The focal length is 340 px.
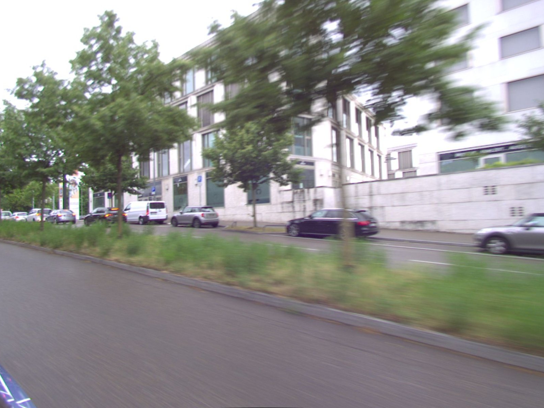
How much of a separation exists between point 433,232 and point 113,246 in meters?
16.3

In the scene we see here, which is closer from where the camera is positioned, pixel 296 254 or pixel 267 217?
pixel 296 254

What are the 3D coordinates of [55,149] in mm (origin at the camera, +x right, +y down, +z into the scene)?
(-10289, -2512, 15916)

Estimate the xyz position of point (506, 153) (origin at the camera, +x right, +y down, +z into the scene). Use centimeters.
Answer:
(1469, -308, 2159)

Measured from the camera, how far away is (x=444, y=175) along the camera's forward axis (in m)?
19.2

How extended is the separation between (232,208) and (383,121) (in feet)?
81.7

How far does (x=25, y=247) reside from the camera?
521 inches

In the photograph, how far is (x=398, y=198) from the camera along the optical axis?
20.8 meters

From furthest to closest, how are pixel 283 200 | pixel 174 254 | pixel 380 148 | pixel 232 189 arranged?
pixel 380 148 → pixel 232 189 → pixel 283 200 → pixel 174 254

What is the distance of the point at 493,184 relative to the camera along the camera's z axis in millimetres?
17722

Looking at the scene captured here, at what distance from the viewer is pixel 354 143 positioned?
38.1 meters

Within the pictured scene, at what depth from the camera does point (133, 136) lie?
36.7 ft

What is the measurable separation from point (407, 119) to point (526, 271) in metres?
2.91

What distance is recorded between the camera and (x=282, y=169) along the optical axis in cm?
1859

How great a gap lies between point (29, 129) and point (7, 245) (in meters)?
5.51

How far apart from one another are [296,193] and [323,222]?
33.1ft

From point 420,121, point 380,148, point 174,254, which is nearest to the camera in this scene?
point 420,121

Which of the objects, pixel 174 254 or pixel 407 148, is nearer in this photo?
pixel 174 254

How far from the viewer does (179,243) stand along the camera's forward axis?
8.80 meters

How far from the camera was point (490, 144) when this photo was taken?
2203cm

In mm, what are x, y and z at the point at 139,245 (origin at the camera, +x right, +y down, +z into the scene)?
(-3495, 1077, 8851)

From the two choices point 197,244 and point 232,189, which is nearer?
point 197,244

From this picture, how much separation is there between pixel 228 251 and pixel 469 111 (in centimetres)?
511
